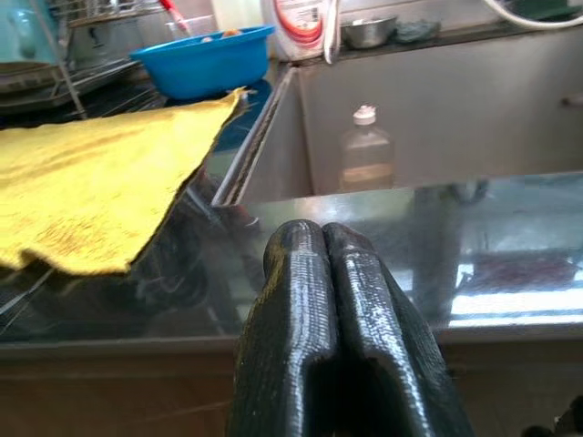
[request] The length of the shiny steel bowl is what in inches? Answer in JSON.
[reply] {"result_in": 3}
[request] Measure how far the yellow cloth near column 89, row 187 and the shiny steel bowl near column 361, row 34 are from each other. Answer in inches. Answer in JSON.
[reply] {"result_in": 18}
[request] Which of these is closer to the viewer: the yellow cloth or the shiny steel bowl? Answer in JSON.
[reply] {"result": "yellow cloth"}
